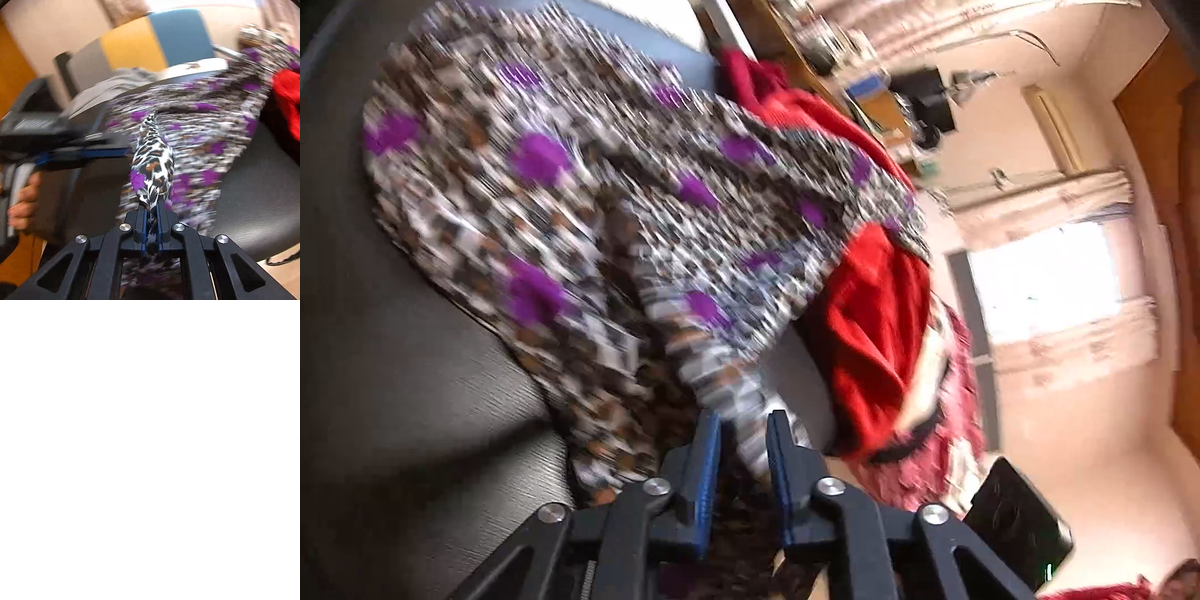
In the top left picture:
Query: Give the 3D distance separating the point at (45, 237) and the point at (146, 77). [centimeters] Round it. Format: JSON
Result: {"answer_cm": 99}
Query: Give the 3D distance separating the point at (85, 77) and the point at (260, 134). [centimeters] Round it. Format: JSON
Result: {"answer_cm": 122}
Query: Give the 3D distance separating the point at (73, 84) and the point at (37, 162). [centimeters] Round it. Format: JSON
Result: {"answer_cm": 126}
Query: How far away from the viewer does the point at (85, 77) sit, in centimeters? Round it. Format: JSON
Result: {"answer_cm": 99}
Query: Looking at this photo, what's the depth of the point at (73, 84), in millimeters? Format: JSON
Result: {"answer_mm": 1080}
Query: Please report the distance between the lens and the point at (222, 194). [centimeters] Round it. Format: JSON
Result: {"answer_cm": 18}
